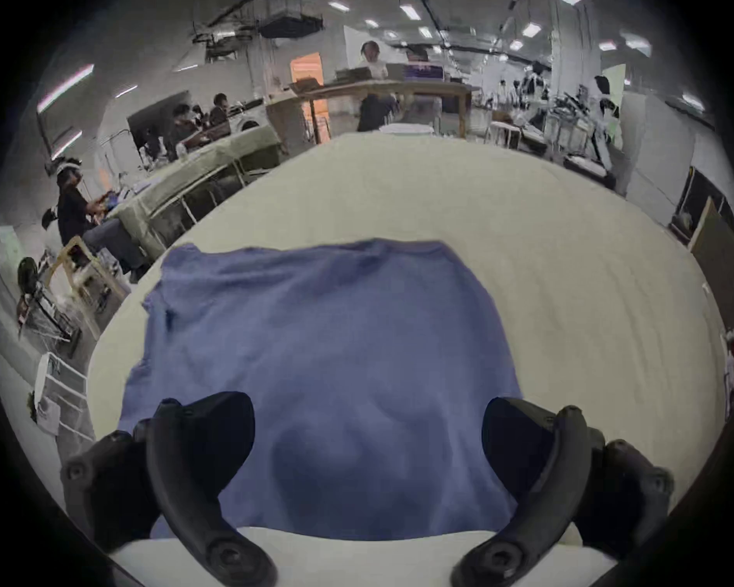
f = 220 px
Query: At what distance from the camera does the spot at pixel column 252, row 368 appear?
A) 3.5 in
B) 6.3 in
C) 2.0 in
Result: B
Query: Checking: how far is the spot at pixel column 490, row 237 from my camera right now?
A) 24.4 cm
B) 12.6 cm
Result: A
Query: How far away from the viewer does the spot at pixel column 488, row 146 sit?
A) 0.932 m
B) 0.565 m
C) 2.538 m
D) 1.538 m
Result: B
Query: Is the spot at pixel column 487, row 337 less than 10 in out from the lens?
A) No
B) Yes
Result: B
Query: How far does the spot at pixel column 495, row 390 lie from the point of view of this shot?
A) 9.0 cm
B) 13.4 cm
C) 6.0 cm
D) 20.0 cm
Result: B
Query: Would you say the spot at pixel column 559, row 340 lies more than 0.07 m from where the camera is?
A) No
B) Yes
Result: B
